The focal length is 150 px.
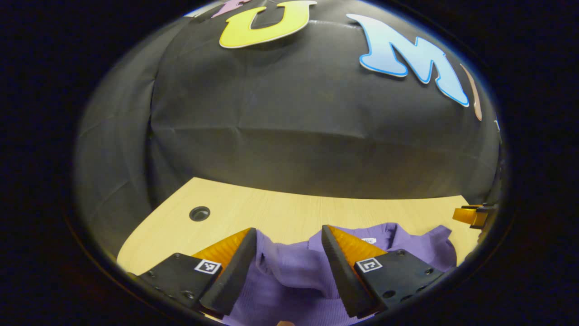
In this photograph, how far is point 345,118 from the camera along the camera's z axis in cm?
29.3

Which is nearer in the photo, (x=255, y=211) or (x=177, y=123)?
(x=255, y=211)

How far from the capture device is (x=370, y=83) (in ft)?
0.77

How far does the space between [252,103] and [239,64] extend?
0.15 meters

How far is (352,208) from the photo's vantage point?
338 millimetres

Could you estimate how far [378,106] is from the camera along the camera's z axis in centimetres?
25.2

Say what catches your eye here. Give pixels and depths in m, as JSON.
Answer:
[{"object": "black cloth wall", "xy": [307, 136], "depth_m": 0.336}, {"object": "pale wooden table", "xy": [289, 213], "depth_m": 0.329}]

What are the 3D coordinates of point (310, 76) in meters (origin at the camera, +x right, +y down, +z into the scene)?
(0.049, -0.238, 0.276)

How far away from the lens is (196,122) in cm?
41.3

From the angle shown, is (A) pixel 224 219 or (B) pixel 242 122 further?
(B) pixel 242 122

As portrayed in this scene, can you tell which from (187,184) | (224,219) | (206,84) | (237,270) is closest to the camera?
(237,270)

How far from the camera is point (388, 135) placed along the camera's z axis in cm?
27.3

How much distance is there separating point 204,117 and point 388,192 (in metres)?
0.64

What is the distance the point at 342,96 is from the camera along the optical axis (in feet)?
0.90

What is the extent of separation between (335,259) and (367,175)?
0.31 m

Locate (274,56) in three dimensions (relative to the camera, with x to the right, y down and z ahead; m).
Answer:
(-0.038, -0.320, 0.270)

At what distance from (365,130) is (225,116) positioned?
15.05 inches

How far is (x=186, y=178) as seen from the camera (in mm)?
568
